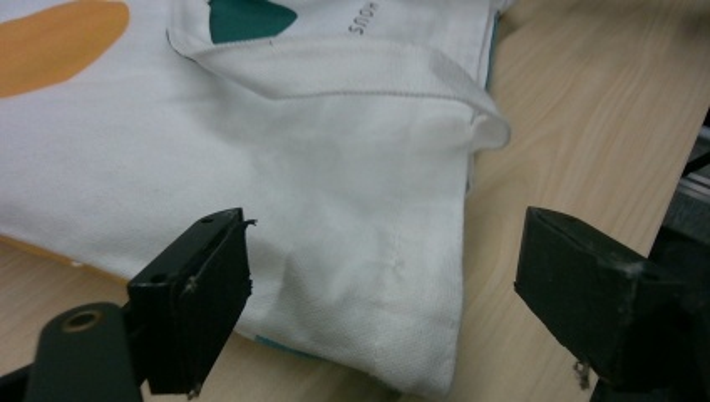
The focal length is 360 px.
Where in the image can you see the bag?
(352, 208)

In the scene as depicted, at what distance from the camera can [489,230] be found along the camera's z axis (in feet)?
0.641

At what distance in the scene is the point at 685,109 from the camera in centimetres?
26.1

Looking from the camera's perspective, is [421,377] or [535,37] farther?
[535,37]

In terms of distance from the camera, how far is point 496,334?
161mm

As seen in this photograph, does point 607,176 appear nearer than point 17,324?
No

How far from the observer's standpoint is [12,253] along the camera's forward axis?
0.183m

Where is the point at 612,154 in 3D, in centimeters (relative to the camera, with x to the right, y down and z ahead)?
(16.4, -3.0, 23.1)

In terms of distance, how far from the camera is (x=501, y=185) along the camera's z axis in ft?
0.700

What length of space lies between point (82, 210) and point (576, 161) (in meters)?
0.268

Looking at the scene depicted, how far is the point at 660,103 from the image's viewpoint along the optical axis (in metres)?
0.267

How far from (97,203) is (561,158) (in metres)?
0.255

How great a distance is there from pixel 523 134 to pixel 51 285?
28.0 centimetres

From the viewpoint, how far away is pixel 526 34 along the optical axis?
335 millimetres

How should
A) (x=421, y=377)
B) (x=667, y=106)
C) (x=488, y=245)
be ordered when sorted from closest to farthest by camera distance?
(x=421, y=377)
(x=488, y=245)
(x=667, y=106)

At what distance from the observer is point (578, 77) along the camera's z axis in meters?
0.285

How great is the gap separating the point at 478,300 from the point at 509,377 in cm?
3.4

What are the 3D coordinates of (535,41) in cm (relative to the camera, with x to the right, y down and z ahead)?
(16.1, -14.3, 32.3)
